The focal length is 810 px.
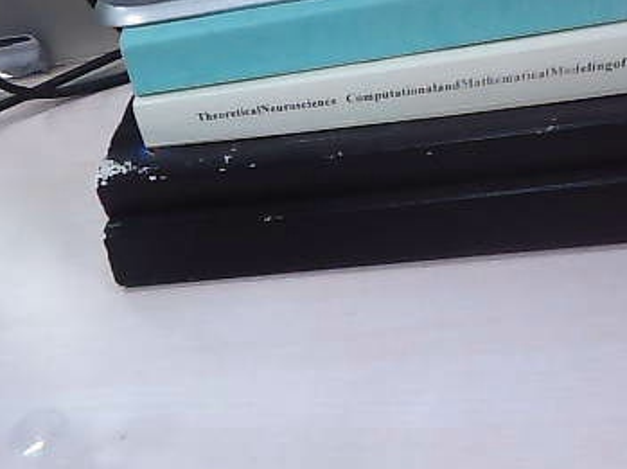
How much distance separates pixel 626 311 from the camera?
11.66 inches

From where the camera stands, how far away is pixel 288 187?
0.332 m

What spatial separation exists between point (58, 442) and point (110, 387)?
29 mm

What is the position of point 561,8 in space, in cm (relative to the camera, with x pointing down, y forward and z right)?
(-8.5, 31.6, 9.3)

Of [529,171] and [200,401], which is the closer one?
[200,401]

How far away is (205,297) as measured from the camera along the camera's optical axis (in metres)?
0.340

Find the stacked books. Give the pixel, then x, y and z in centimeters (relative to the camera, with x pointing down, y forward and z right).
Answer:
(455, 123), at (-4.4, 32.8, 5.6)

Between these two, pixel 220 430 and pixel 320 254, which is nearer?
pixel 220 430

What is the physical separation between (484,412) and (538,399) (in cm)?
1.8

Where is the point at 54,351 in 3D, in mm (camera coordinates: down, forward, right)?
(48, 326, -105)

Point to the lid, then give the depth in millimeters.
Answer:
[44, 439], 287 millimeters

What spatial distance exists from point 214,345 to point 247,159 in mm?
77

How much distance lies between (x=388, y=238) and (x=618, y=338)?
0.307 feet

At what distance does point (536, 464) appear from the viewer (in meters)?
0.249

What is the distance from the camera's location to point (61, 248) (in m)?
0.389

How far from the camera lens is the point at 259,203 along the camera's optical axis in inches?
13.26

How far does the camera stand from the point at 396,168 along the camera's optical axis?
325 mm

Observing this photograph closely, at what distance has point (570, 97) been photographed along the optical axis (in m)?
0.325
